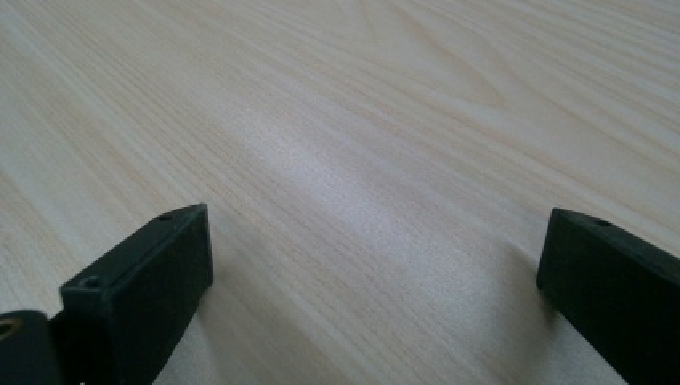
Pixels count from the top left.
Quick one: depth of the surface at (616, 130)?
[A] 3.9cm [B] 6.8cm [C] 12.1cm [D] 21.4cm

C

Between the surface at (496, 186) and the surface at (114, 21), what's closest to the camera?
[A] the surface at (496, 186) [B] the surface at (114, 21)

A

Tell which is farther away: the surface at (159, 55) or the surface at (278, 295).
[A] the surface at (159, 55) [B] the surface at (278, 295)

A

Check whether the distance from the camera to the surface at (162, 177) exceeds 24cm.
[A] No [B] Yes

A

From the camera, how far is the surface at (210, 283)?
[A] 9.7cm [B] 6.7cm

A

